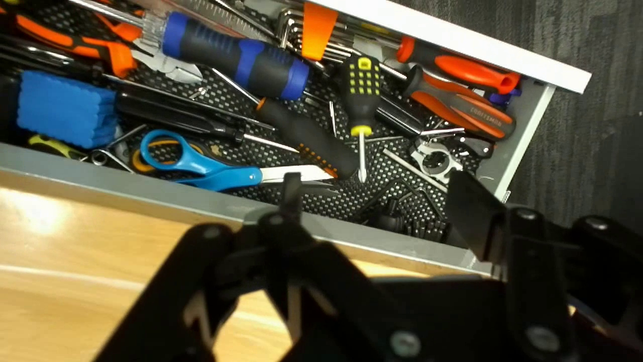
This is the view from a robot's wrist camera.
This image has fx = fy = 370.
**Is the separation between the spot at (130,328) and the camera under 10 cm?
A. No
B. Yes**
B.

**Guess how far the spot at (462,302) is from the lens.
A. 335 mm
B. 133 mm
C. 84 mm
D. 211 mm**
C.

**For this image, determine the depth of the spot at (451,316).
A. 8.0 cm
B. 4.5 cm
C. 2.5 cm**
A.

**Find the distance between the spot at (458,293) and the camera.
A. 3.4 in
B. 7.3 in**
A.

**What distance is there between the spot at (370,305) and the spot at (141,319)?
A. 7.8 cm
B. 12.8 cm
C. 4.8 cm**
C.

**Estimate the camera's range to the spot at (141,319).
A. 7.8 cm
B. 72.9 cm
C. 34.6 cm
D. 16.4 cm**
A.

